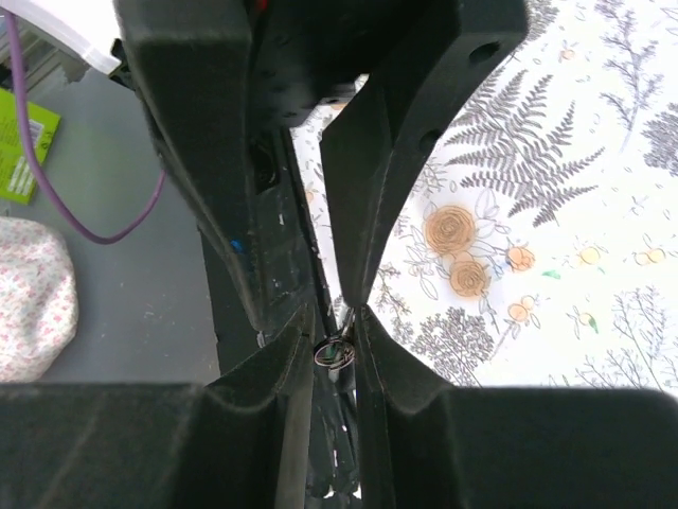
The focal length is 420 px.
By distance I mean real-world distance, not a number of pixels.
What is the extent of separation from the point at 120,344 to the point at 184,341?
0.339ft

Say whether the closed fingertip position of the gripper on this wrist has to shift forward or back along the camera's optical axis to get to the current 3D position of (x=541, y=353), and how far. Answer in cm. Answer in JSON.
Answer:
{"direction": "forward", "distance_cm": 13.2}

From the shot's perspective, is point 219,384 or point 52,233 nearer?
point 219,384

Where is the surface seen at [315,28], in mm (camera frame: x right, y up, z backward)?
(-6, 56, -101)

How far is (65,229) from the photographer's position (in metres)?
0.575

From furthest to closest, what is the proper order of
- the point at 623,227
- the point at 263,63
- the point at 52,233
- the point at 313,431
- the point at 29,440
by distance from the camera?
1. the point at 52,233
2. the point at 313,431
3. the point at 623,227
4. the point at 263,63
5. the point at 29,440

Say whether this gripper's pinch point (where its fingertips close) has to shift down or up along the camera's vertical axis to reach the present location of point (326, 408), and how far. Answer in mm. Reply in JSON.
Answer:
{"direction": "down", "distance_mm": 105}

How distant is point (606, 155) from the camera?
287mm

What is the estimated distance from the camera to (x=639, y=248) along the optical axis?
0.268m

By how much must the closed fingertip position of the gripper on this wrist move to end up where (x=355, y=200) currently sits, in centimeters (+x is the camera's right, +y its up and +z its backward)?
(0.7, 4.1, -0.7)

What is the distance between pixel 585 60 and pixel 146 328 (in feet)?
1.583

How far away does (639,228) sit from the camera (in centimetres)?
27.0

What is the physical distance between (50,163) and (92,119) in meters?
0.104

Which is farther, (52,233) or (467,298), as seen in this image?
(52,233)

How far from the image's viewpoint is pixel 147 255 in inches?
19.12

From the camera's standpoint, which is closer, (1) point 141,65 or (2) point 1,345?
(1) point 141,65

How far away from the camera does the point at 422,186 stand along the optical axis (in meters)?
0.345

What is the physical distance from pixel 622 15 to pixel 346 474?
1.321ft

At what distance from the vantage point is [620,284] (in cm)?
26.9

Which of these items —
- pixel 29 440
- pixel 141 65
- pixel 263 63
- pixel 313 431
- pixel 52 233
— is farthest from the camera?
pixel 52 233

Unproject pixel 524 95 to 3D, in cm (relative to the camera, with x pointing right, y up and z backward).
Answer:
(14.4, 12.7, -32.1)

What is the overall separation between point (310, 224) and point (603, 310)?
0.792 feet

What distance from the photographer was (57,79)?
674 mm

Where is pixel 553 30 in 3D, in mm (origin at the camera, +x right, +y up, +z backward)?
(167, 179, -321)

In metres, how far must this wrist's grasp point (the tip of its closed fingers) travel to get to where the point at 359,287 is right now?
0.022

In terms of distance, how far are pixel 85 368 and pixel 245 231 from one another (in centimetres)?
48.2

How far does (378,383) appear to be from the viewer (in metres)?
0.080
